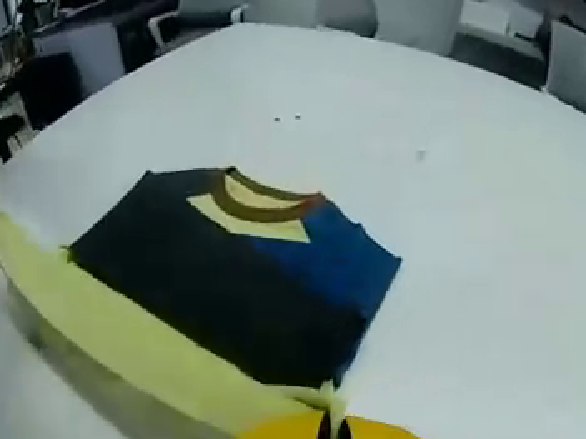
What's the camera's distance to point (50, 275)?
0.197 m
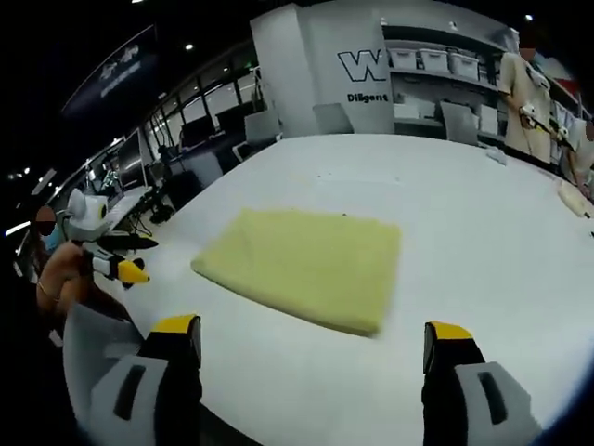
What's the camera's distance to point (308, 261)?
0.314 m
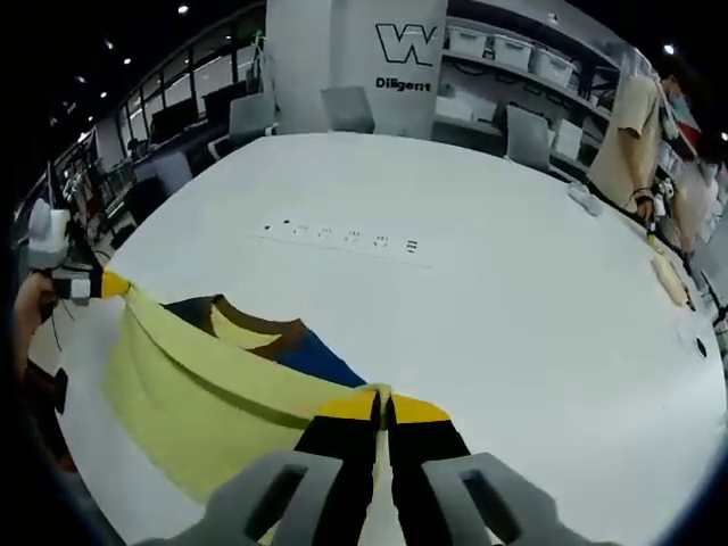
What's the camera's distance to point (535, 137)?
1.090 m
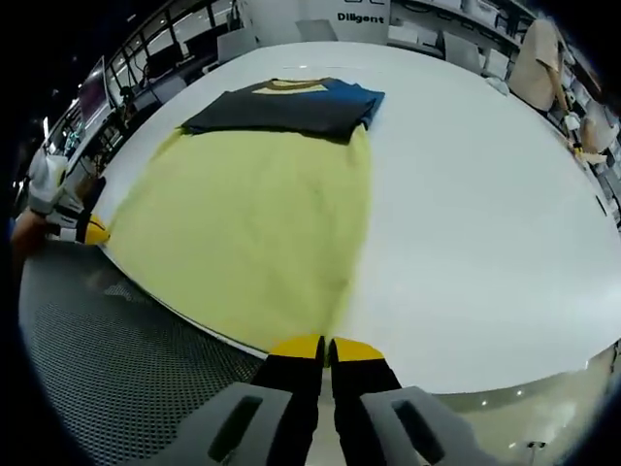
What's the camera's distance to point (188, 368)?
0.114 m
